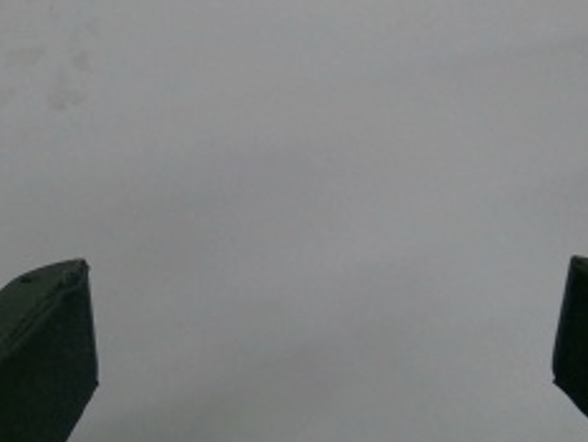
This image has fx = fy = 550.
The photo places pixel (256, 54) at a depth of 22.2 cm.
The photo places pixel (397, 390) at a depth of 13.9 cm.
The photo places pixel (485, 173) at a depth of 19.4 cm.
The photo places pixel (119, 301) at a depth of 14.6 cm.
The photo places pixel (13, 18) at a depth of 21.9 cm.
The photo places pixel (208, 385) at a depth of 13.4 cm.
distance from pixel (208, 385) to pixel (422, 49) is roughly 17.1 cm
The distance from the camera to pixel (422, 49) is 23.8 cm.
